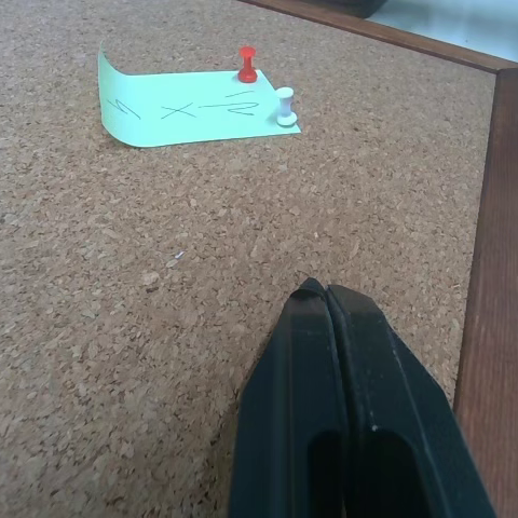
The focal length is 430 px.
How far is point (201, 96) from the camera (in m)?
0.167
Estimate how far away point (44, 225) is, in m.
0.114
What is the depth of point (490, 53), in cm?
25.2
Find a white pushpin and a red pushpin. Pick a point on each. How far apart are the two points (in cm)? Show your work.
White pushpin: at (285, 107), depth ≈ 15.5 cm
Red pushpin: at (248, 65), depth ≈ 17.6 cm
Offset across the image ≈ 3.0 cm
Depth offset = 17.6 - 15.5 = 2.1 cm
Total distance = √(offset across the image² + depth offset²) = √(3.0² + 2.1²) = 3.7 cm
